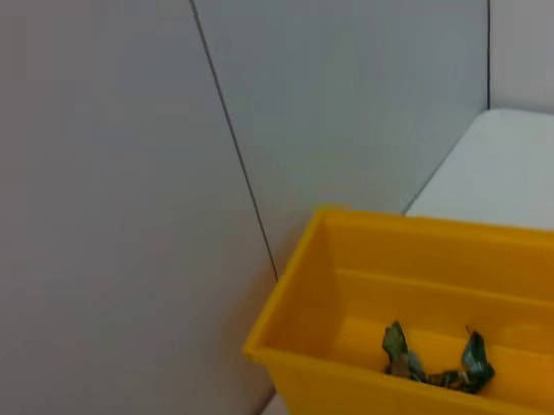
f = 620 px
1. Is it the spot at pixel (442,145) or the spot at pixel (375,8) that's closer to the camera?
the spot at pixel (375,8)
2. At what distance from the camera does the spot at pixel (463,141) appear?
70.1 centimeters
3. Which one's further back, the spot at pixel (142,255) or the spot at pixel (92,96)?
the spot at pixel (142,255)
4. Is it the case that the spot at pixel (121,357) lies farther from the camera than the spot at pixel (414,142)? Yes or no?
no
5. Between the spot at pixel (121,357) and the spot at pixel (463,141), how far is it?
48.5 centimeters
